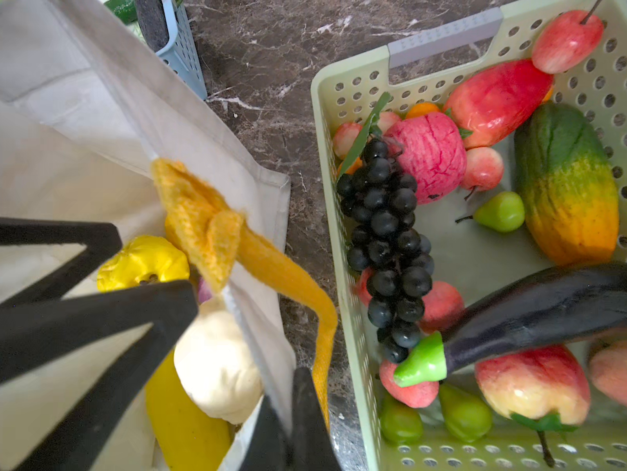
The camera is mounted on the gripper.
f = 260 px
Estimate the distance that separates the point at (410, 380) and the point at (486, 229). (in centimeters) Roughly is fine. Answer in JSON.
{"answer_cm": 15}
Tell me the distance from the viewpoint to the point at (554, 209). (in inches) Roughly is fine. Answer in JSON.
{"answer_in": 8}
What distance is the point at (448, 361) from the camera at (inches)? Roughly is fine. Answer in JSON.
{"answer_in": 7}
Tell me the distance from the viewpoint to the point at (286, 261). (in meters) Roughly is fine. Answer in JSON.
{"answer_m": 0.09}
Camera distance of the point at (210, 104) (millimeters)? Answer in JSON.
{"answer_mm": 344}
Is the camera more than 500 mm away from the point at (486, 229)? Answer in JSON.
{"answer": false}
